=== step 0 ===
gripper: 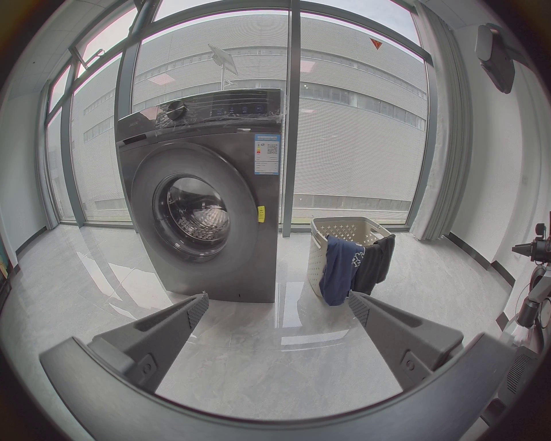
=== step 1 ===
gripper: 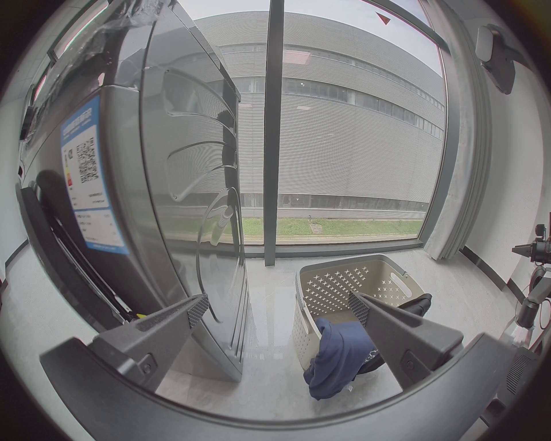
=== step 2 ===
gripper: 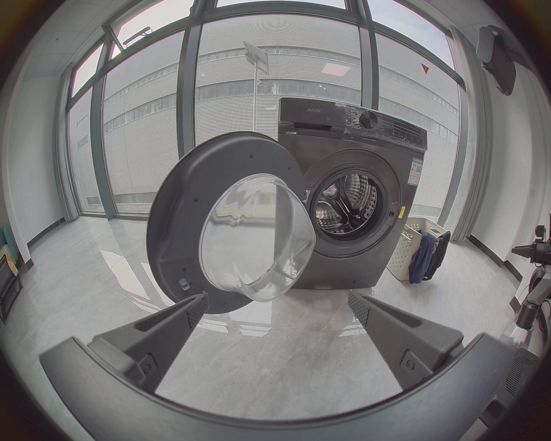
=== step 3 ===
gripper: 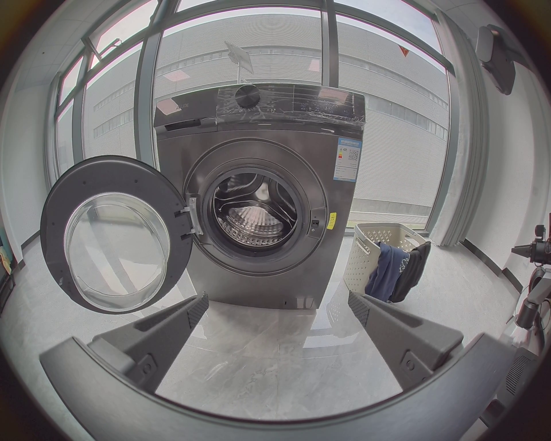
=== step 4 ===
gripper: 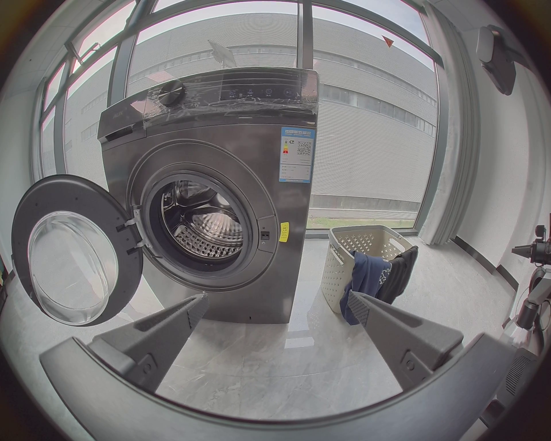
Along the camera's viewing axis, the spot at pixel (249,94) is 22.1 centimeters out.
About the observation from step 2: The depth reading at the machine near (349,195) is 77.8 centimeters.
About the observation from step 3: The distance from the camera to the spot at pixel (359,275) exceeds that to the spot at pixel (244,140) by 30.7 centimeters.
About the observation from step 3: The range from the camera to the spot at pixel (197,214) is 44.6 centimeters.
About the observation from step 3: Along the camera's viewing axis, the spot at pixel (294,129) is 32.1 centimeters out.
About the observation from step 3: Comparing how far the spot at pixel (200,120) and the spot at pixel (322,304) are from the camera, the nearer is the spot at pixel (200,120).
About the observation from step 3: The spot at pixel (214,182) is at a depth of 39.6 centimeters.
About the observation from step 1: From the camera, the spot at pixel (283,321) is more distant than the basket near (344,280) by 8.5 centimeters.
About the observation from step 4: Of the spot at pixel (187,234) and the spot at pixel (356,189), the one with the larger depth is the spot at pixel (356,189).
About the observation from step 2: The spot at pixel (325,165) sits 47.2 centimeters from the camera.
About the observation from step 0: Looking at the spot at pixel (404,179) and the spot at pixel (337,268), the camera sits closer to the spot at pixel (337,268).
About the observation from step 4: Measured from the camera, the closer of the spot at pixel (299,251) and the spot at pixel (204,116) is the spot at pixel (204,116).
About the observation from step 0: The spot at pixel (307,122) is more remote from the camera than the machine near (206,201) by 53.3 centimeters.
